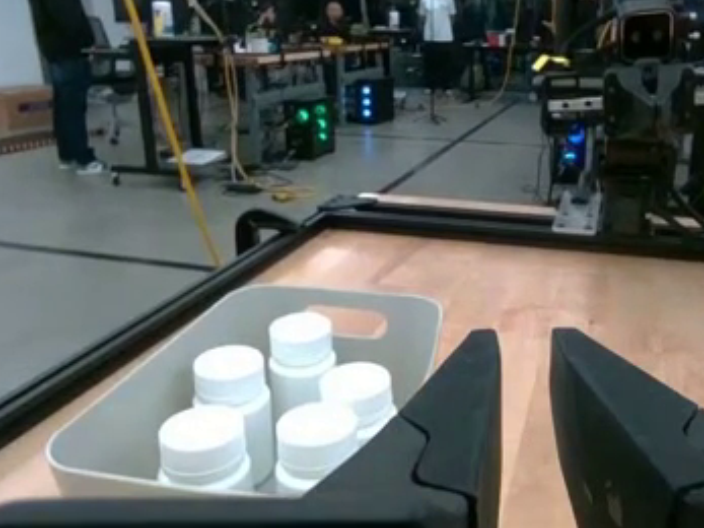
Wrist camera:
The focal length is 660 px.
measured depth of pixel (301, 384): 39 centimetres.
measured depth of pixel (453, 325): 57 centimetres.
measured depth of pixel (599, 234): 72 centimetres.
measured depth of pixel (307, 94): 528 centimetres.
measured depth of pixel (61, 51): 476 centimetres.
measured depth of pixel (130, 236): 369 centimetres.
